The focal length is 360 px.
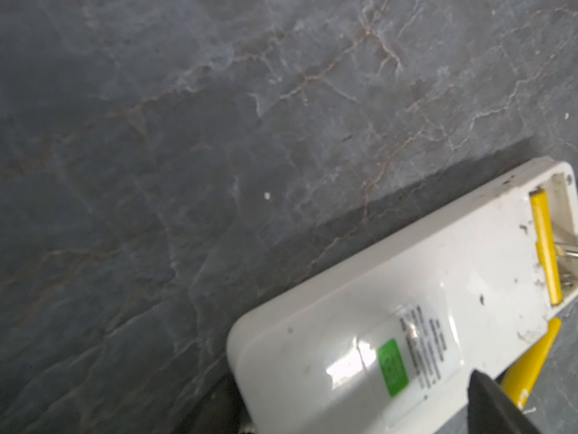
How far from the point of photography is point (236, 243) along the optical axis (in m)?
0.101

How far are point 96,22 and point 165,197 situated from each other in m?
0.040

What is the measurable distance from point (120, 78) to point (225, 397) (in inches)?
2.89

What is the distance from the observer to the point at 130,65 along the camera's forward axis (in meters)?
0.090

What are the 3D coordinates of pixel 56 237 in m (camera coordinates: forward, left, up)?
(0.090, 0.050, -0.003)

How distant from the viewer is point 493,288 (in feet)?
0.354

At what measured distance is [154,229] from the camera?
0.313ft

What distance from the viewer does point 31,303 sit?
0.297ft

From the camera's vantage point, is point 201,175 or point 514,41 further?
point 514,41

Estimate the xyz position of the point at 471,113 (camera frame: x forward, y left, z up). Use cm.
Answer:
(12.0, -6.8, 3.6)

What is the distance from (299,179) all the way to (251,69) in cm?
3.1

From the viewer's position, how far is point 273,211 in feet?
0.338

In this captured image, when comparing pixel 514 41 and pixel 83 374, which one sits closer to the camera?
pixel 83 374

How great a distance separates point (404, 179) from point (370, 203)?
1.5cm

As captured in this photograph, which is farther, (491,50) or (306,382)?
(491,50)

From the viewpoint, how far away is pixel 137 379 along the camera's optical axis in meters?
0.098

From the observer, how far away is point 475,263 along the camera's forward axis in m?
0.105

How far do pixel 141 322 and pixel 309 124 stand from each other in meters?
0.064

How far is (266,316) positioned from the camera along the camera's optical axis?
0.307 feet

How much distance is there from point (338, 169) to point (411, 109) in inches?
1.31

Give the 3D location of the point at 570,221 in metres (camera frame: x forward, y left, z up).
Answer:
(0.116, -0.105, -0.002)
